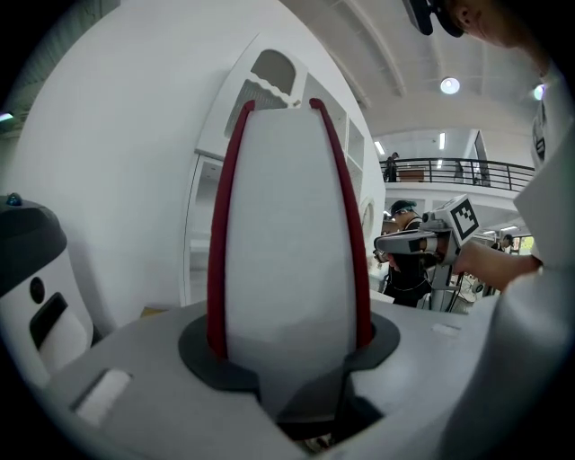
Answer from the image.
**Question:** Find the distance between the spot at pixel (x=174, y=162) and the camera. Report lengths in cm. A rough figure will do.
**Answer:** roughly 27 centimeters

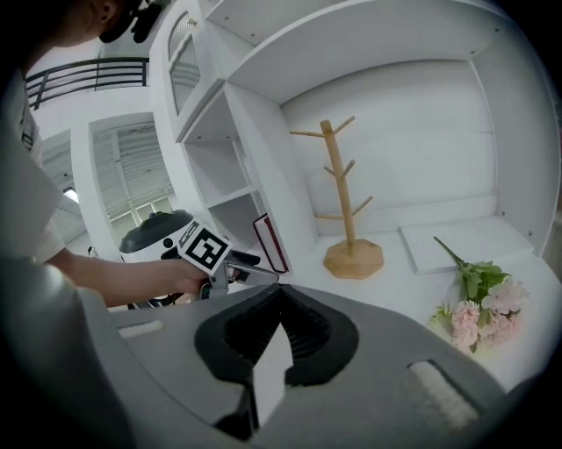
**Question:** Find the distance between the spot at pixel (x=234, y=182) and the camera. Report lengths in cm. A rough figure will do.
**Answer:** roughly 52 centimeters

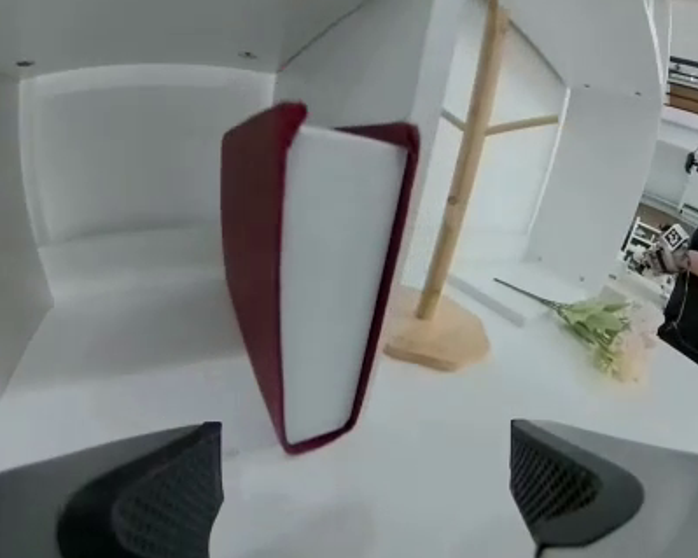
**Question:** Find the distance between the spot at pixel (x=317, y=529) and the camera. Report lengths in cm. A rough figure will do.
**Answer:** roughly 10 centimeters

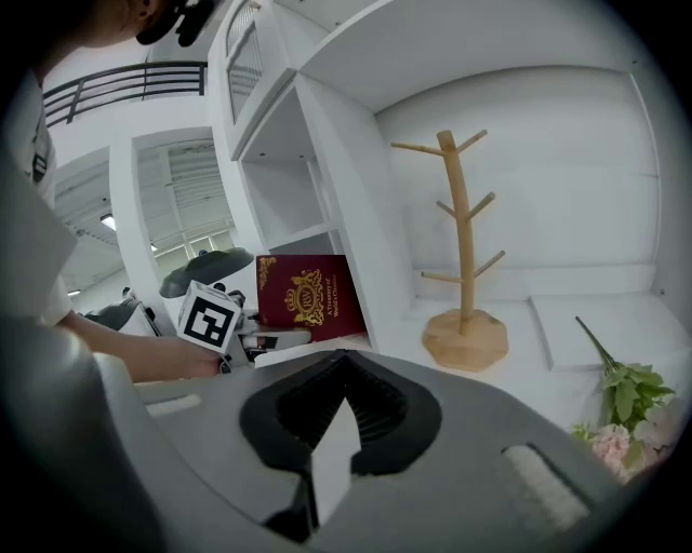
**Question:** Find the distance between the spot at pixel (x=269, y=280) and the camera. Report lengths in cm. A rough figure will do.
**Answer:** roughly 24 centimeters

